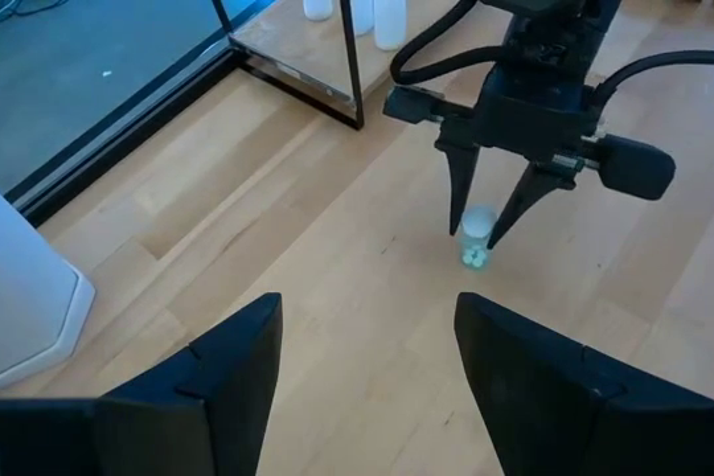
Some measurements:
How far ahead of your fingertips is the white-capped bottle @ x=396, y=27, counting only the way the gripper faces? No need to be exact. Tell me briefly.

About 399mm, forward only.

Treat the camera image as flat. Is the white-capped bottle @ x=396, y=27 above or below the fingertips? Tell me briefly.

The white-capped bottle @ x=396, y=27 appears above the fingertips in the camera image.

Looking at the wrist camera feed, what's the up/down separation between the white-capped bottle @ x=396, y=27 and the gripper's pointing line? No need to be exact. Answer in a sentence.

Offset is 114mm up.

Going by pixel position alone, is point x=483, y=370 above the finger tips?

No.

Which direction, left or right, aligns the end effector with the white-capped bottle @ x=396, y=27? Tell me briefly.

Should be right.

